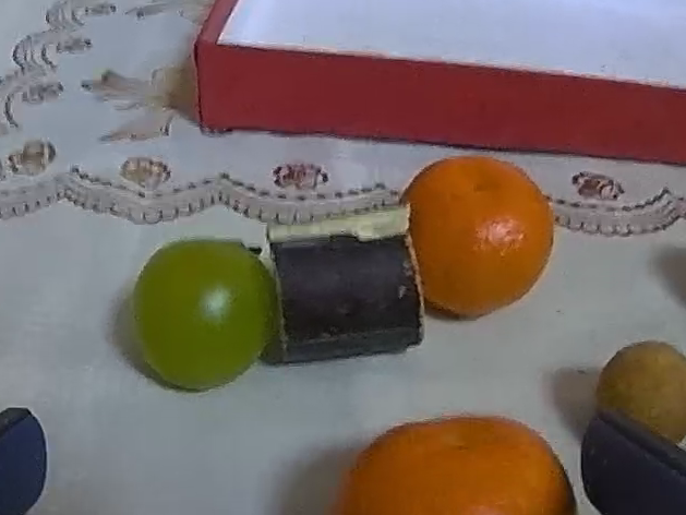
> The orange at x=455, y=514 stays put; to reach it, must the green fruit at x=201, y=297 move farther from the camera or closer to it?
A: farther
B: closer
B
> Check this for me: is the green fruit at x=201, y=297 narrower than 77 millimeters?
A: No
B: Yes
B
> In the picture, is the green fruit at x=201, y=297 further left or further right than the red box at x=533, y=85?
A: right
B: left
B
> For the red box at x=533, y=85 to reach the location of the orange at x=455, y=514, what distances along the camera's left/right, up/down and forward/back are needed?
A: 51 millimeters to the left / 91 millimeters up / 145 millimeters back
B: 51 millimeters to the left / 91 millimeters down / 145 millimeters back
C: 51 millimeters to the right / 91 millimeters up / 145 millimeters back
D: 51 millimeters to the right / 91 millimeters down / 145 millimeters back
B
